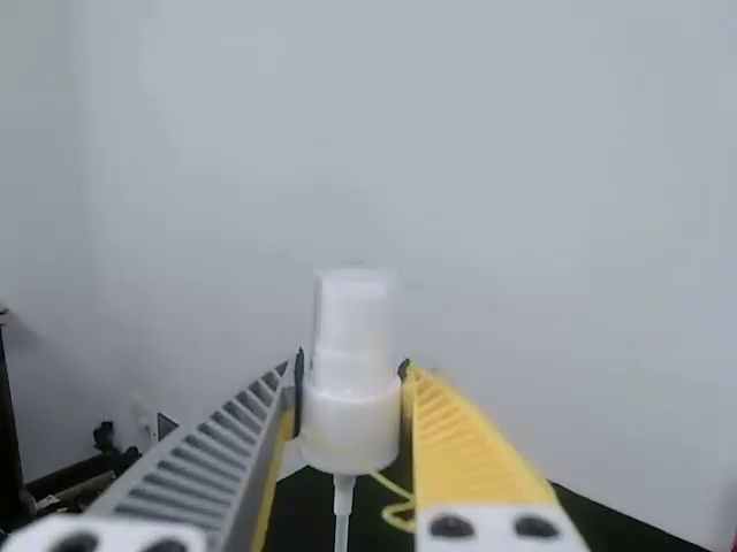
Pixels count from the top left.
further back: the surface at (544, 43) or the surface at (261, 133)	The surface at (261, 133).
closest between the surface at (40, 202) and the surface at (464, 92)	The surface at (464, 92).
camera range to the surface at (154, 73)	0.689m.
